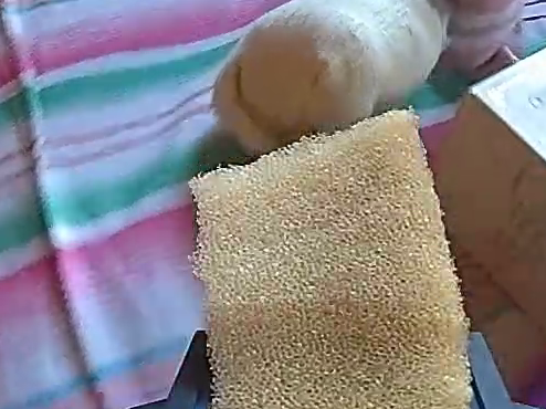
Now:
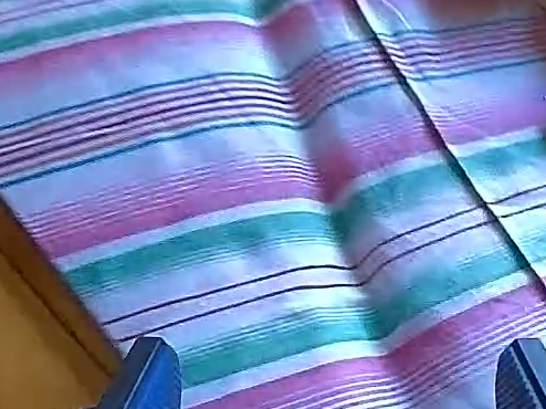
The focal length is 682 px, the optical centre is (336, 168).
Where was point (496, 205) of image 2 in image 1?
out of view
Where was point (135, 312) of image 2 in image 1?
out of view
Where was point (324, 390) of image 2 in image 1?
out of view
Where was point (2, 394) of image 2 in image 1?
out of view
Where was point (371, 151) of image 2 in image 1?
out of view
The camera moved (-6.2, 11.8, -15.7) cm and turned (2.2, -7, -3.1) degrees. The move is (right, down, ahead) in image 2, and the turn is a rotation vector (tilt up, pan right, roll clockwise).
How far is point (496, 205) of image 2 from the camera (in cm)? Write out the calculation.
Same point in image 1: out of view, so can't triangulate
Depth ~ 26.6 cm
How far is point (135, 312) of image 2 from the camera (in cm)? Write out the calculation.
Same point in image 1: out of view, so can't triangulate
Depth ~ 21.9 cm
